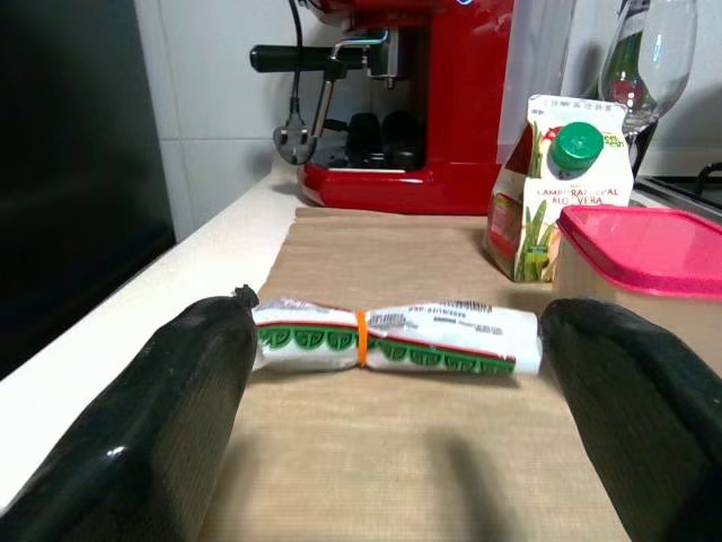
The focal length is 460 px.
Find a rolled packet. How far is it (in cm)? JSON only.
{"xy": [388, 338], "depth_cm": 18.0}
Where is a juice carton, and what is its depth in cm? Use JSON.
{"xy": [545, 188], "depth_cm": 26.8}
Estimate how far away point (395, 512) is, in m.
0.135
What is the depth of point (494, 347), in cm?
17.4
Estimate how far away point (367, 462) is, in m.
0.151
